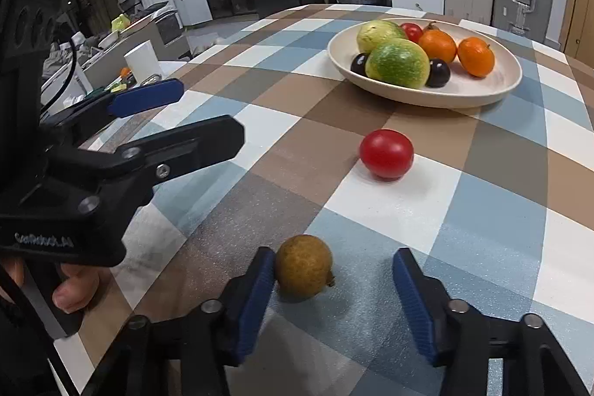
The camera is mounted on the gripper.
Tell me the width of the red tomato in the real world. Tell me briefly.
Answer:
The red tomato is roughly 29 mm across.
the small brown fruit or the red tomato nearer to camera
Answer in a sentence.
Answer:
Of the two, the small brown fruit and the red tomato, the one nearest the camera is the small brown fruit.
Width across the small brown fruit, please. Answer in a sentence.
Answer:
The true width of the small brown fruit is 26 mm.
